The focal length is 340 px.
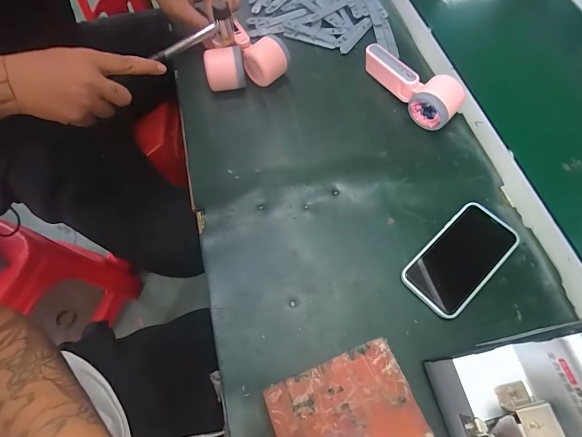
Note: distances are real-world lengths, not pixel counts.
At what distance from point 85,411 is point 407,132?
50.6 cm

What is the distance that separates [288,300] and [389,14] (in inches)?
20.61

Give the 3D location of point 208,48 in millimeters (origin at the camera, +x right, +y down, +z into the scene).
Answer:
(-124, -256, 506)

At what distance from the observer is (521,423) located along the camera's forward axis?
0.253m

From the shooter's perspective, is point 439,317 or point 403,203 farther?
point 403,203

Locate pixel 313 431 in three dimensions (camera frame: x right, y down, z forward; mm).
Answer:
(20, 192, 302)

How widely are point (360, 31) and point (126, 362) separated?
26.03 inches

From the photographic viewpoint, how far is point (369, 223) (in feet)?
1.436

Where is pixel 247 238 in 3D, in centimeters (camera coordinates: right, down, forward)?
(-5.6, 2.6, 42.8)

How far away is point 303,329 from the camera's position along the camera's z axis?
0.381 meters

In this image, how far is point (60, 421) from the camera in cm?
28.3

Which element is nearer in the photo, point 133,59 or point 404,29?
point 133,59

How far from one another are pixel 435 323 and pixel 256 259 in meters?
0.220

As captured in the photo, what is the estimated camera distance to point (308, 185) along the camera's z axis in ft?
1.518

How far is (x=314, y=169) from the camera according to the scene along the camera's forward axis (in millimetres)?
473

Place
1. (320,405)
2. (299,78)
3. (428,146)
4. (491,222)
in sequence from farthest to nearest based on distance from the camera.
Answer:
(299,78), (428,146), (491,222), (320,405)

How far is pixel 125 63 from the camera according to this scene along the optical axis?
42.8 centimetres

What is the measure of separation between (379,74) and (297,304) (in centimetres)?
37.0

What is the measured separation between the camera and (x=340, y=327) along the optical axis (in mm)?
379

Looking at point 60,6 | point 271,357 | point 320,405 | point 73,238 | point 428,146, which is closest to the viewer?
point 320,405

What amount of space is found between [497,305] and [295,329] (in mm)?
230

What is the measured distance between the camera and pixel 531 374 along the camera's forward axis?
11.02 inches
